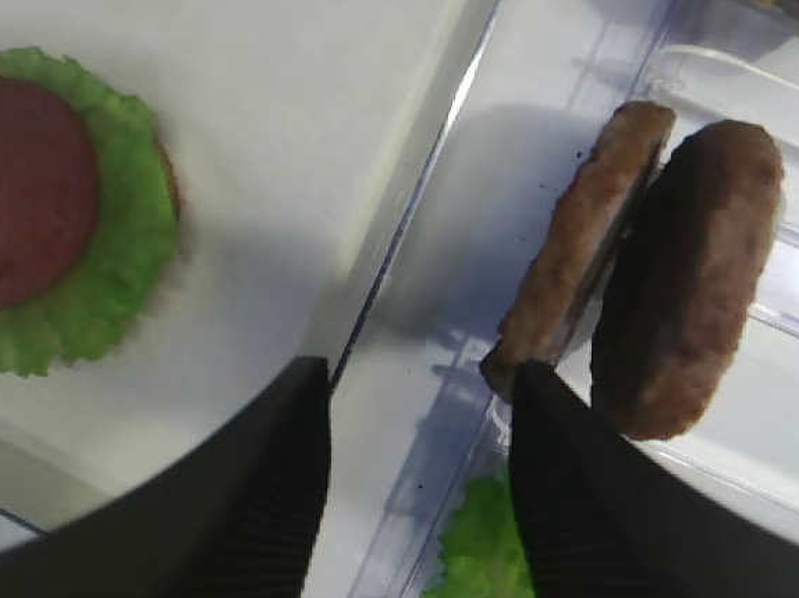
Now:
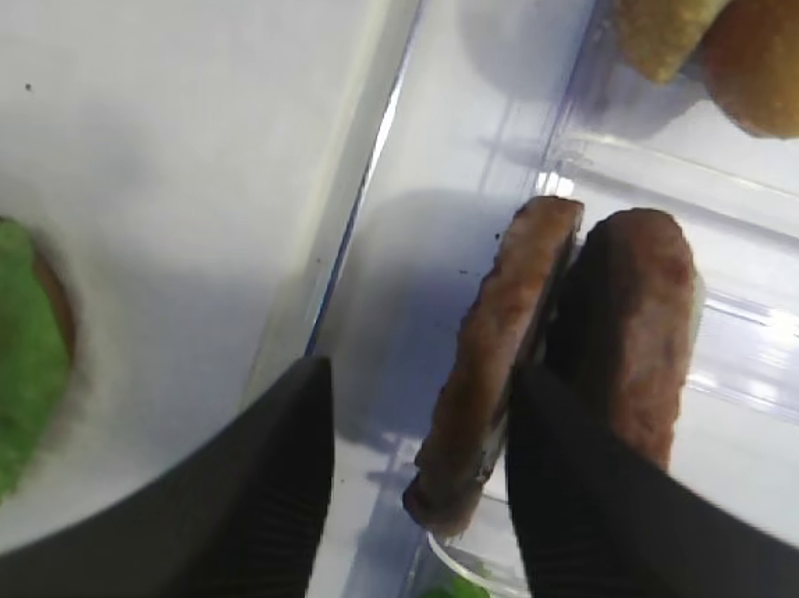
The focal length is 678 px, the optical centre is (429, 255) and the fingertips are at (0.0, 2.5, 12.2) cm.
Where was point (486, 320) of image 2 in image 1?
[583, 199]
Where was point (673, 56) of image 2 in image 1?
out of view
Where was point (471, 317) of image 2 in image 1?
[567, 198]
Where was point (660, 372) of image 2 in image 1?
[740, 260]
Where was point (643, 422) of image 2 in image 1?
[720, 304]
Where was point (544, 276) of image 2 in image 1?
[639, 165]
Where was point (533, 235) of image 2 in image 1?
[631, 129]
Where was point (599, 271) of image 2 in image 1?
[685, 177]
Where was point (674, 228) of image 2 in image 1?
[765, 137]
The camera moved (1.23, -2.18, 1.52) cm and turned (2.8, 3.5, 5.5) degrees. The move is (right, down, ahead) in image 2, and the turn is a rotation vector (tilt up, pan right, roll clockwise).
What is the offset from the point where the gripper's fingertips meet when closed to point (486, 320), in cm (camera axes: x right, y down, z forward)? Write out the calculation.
Same point in image 1: (583, 199)
Lens distortion: small
Without the rotation = (583, 199) rotated by (-2.8, -3.5, -5.5) degrees = (535, 220)
Parallax in y = 220 - 320 = -100 px
Pixels from centre = 220 - 255 = -35 px
Depth = (focal length × move down - pixels from centre × move ahead) / parallax = (678 × (-2.18) - (-35) × 1.52) / (-100) = (-1478.04 - (-53.2)) / (-100) = -1424.84 / (-100) = 14.2 cm
Right of the camera = (x - centre x) × depth / focal length = (486 - 429) × 14.2 / 678 = 1.2 cm
Down from the camera = (y - centre y) × depth / focal length = (320 - 255) × 14.2 / 678 = 1.4 cm
From the fingertips = (right, down, depth) - fingertips = (1.2, 1.4, 14.2) - (0.0, 2.5, 12.2) = (1.2, -1.1, 2.0) cm
Would the fingertips close on that exact spot? no
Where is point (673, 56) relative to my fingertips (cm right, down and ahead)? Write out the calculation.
Same point in image 1: out of view, so can't triangulate
Depth ≈ 15.8 cm
Right of the camera = (x - centre x) × depth / focal length = (673 - 429) × 15.8 / 678 = 5.7 cm
Down from the camera = (y - centre y) × depth / focal length = (56 - 255) × 15.8 / 678 = -4.6 cm
From the fingertips = (right, down, depth) - fingertips = (5.7, -4.6, 15.8) - (0.0, 2.5, 12.2) = (5.7, -7.1, 3.6) cm
Would the fingertips close on that exact spot? no
